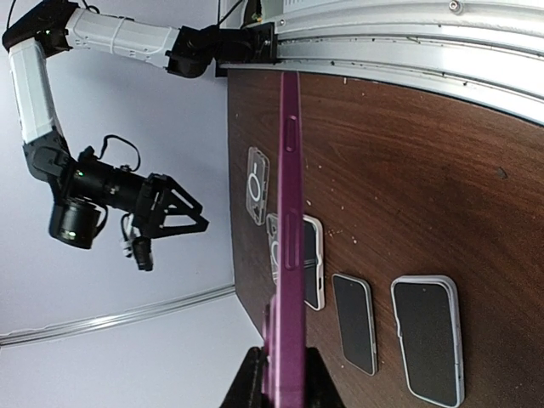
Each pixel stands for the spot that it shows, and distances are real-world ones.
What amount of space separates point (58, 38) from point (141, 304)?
0.826 m

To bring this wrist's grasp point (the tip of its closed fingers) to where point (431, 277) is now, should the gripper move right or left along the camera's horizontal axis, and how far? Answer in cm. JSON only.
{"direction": "right", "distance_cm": 13.8}

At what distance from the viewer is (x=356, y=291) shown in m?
0.337

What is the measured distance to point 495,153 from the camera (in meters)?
0.167

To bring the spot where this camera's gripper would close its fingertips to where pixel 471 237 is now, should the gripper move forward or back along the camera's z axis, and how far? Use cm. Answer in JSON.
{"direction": "forward", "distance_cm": 10.6}

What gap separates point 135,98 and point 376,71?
0.570 meters

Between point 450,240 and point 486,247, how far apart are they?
0.116ft

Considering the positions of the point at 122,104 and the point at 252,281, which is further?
the point at 252,281

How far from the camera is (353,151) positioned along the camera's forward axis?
0.310 m

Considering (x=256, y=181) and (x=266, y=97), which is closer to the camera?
(x=266, y=97)

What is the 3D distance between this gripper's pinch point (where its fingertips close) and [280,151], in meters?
0.073

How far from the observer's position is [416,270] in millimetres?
258

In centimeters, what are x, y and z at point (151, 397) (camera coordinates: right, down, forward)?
(-34.9, 50.3, 61.5)

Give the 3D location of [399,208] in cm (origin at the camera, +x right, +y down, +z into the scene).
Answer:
(11.8, -0.4, 26.7)

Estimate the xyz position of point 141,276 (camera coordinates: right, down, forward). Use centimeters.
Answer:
(-43.9, 20.3, 82.2)

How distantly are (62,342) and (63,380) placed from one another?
15.6cm

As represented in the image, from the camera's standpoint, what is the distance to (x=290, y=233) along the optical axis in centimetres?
8.0

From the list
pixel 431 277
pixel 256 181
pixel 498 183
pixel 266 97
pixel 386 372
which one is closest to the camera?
pixel 498 183

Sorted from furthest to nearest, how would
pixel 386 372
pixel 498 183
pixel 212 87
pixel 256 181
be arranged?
pixel 212 87 → pixel 256 181 → pixel 386 372 → pixel 498 183

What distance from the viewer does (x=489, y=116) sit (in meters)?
0.164

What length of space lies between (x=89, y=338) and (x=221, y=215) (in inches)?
24.70

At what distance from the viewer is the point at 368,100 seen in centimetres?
27.0

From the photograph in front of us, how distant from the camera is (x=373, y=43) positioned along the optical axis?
24.2cm

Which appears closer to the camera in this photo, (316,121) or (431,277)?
(431,277)

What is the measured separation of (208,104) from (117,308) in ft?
2.354

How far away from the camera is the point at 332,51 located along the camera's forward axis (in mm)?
295

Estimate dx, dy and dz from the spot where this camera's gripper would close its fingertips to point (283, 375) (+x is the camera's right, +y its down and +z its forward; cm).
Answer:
(0.0, -1.3, -3.0)
